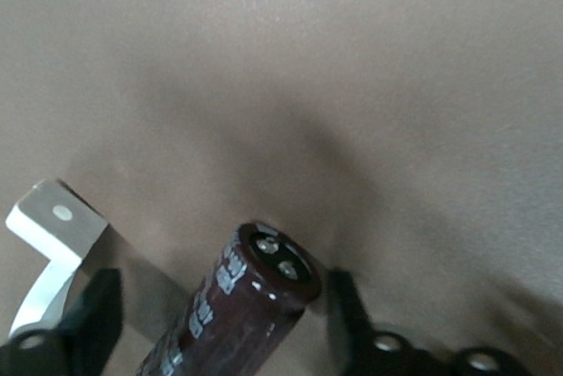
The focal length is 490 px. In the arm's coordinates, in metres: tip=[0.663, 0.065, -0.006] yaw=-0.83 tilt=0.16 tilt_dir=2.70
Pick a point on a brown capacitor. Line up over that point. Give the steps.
Brown capacitor: pixel (223, 326)
Where the gripper would land: (222, 307)
Offset right in the picture ≈ 0.007 m
Offset up in the picture ≈ 0.012 m (measured in the arm's xy plane; from this camera angle, the point appears below the landing spot)
Picture right, in the arm's axes = (cos(yaw), sin(yaw)) = (cos(-0.83), sin(-0.83)) = (0.675, -0.738)
Picture up, in the arm's axes = (-sin(yaw), cos(yaw)) = (0.738, 0.675)
Move = offset right · picture right + offset up · picture up = 0.007 · (0.675, -0.738) + 0.012 · (0.738, 0.675) = (0.014, 0.003) m
Goal = tip + move = (0.663, 0.065) + (0.014, 0.003) = (0.677, 0.068) m
Distance to move = √(0.014² + 0.003²) = 0.014 m
Lined up before moving (within 0.02 m)? 0.014 < 0.02, so yes
